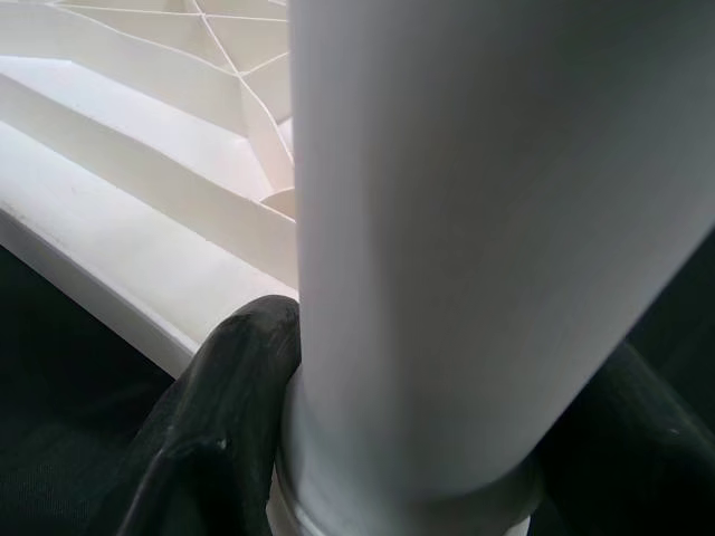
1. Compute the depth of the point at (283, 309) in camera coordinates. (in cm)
Depth: 7.6 centimeters.
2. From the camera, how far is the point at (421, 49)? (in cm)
It's roughly 4.1 centimeters from the lens.
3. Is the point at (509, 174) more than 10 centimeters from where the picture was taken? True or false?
false
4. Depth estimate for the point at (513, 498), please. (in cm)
Close to 6.2 centimeters.
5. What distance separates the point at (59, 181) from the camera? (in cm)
The camera is 17.5 centimeters from the point at (59, 181).
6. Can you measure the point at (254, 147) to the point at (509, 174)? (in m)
I'd say 0.186 meters.
